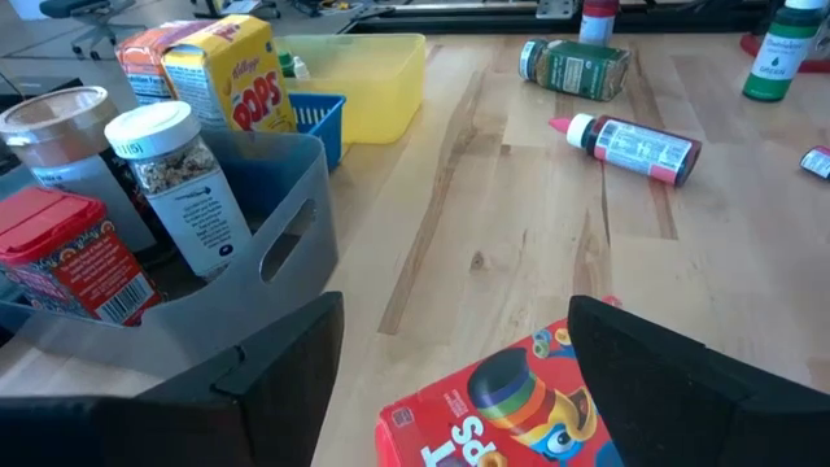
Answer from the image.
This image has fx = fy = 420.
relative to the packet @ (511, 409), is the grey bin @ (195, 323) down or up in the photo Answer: Up
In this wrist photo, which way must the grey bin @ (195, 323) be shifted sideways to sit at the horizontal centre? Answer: Right
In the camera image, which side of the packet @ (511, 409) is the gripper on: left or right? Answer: Left
